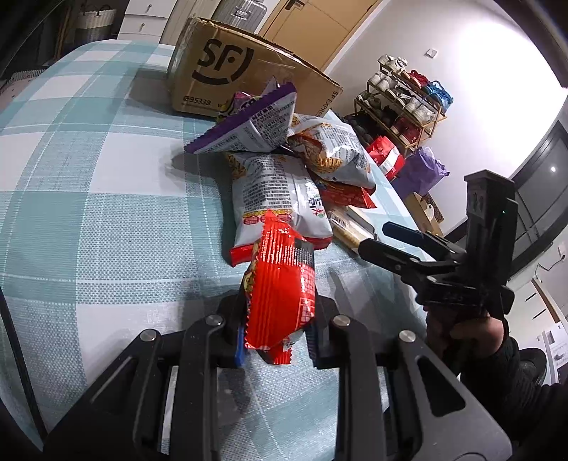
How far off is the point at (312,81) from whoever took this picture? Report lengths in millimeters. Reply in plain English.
Along the camera's viewing axis, the point at (312,81) is 223 millimeters out.
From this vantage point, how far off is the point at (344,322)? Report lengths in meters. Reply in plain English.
In camera coordinates, the point at (344,322) has a depth of 0.07 meters.
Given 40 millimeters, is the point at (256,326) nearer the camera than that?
No
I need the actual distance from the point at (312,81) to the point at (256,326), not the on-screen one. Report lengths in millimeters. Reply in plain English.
Measured point to point, the point at (312,81) and the point at (256,326) are 264 millimeters apart.
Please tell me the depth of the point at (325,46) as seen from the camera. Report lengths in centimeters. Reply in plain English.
The camera is separated from the point at (325,46) by 213 centimeters.
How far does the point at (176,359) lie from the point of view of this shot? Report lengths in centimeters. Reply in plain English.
The camera is separated from the point at (176,359) by 6 centimeters.
